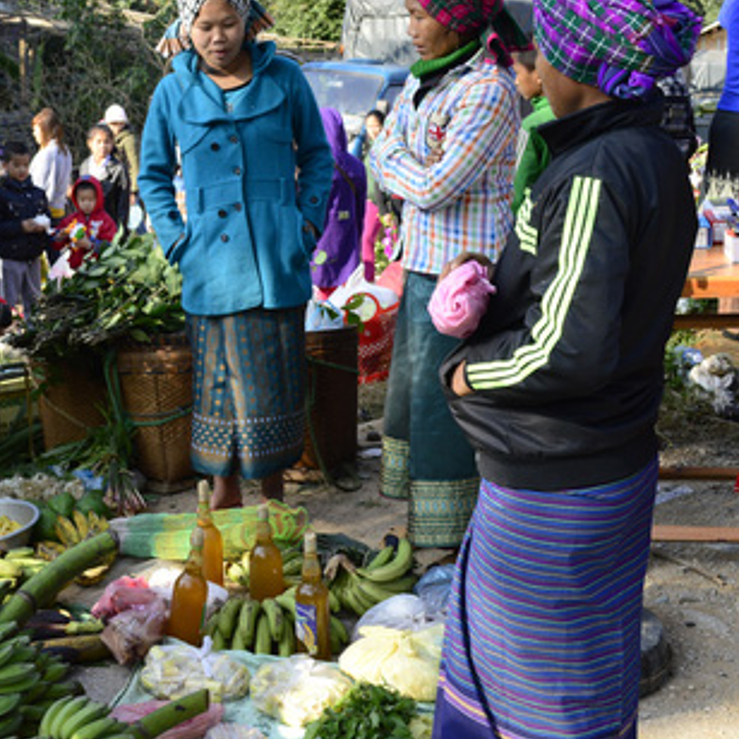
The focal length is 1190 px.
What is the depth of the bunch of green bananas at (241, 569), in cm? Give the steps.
Endpoints: (226, 570), (300, 566)
True span ≈ 27.7 cm
Span in pixels = √((300 − 226)² + (570 − 566)²) = 74 px
Distance from the camera = focal length × true span / span in pixels = 1190 × 27.7 / 74 = 445.4 cm
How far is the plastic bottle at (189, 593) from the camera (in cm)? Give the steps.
Endpoints: (196, 526), (183, 642)
True span ≈ 38.3 cm
Span in pixels = √((196 − 183)² + (642 − 526)²) = 117 px
Distance from the camera = focal length × true span / span in pixels = 1190 × 38.3 / 117 = 389.5 cm
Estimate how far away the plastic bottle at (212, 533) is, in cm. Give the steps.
Endpoints: (202, 479), (217, 585)
True span ≈ 37.8 cm
Span in pixels = √((217 − 202)² + (585 − 479)²) = 107 px
Distance from the camera = focal length × true span / span in pixels = 1190 × 37.8 / 107 = 420.4 cm
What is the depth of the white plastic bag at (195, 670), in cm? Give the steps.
Endpoints: (140, 670), (251, 677)
True span ≈ 33.5 cm
Span in pixels = √((251 − 140)² + (677 − 670)²) = 111 px
Distance from the camera = focal length × true span / span in pixels = 1190 × 33.5 / 111 = 359.1 cm
